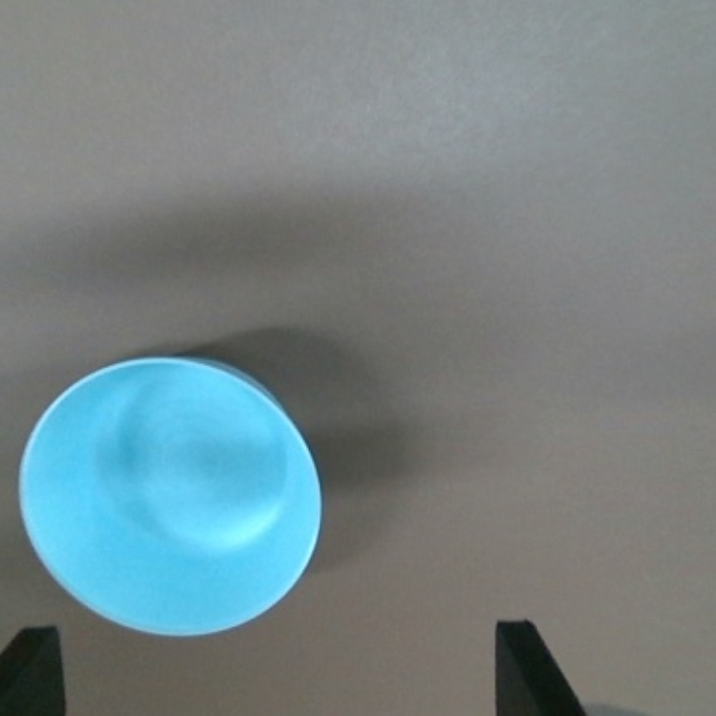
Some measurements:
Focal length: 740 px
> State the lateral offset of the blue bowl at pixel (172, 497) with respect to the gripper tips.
The off-center distance of the blue bowl at pixel (172, 497) from the gripper centerline is 6 cm left.
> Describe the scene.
A round, light blue, bowl-like container sits on a plain grey-brown surface, left of centre, and casts a soft shadow to its right. Two dark gripper fingers poke in from the bottom edge. The rest of the surface is empty apart from faint shadows.
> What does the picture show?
A light blue, round, open container on a plain greyish surface, with two dark gripper tips at the bottom edge.
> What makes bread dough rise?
Yeast
